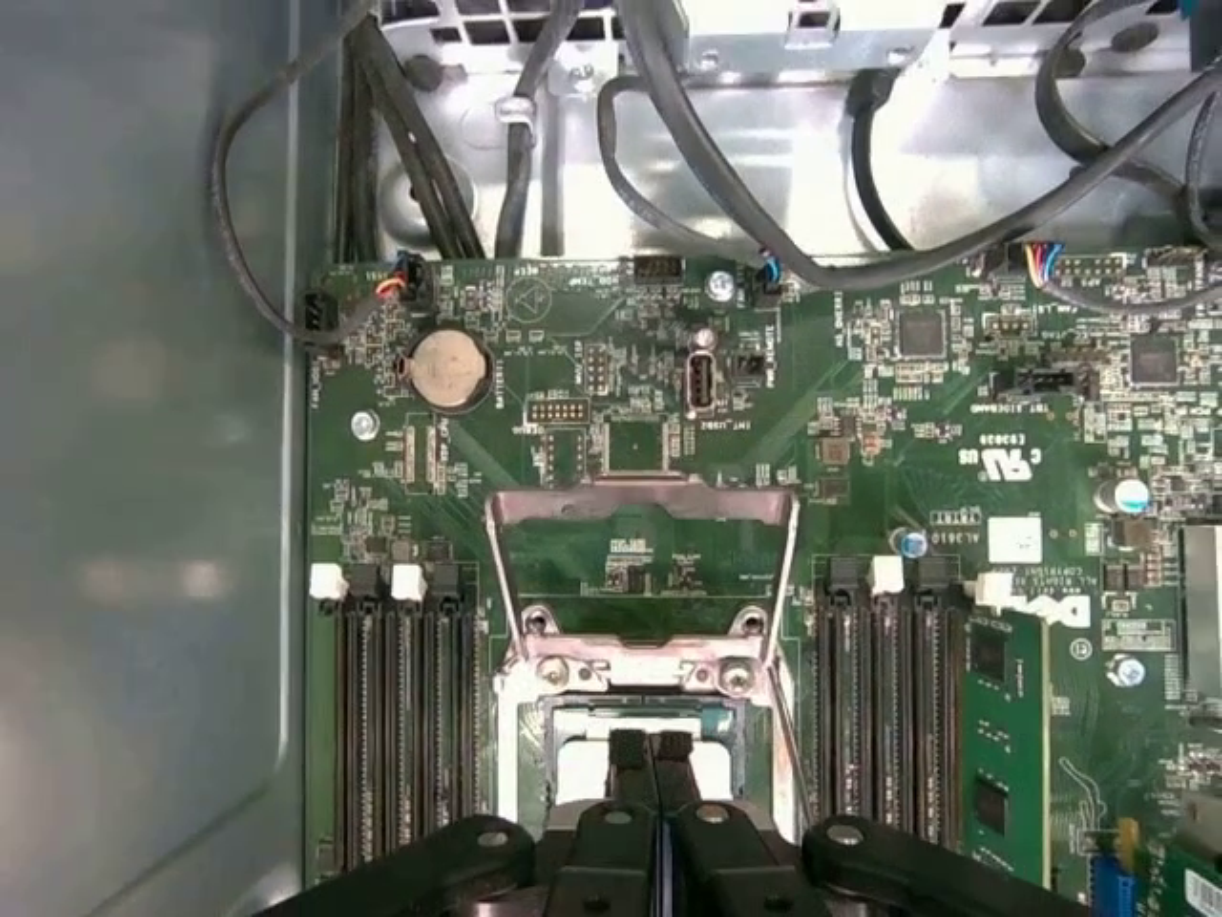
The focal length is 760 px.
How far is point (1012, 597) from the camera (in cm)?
19.1
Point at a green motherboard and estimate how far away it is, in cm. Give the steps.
Pixel: (990, 453)
Edges: (312, 575), (1185, 582)
Apparent span = √((1185 - 312)² + (582 - 575)²) = 873 px
Actual span ≈ 21.7 cm
Distance = focal length · actual span / apparent span = 760 · 21.7 / 873 = 18.9 cm
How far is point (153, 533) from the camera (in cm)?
14.5
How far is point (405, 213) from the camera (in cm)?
21.9
